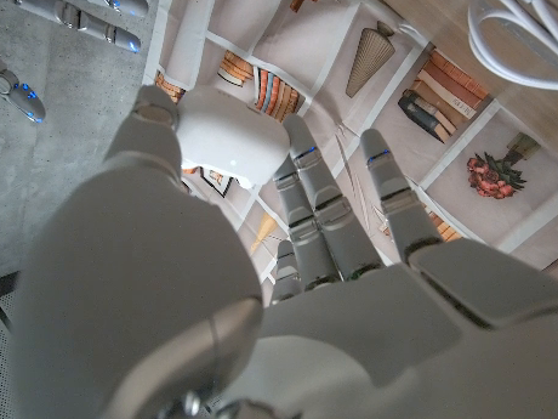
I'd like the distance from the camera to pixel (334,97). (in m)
Pixel (334,97) sits about 0.621 m away.
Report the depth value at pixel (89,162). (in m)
1.098 m or so.
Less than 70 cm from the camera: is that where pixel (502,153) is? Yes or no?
Yes.
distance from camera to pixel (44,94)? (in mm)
809 mm from the camera.
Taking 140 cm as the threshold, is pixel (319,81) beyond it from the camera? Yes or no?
No.
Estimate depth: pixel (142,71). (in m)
0.988 m, roughly.
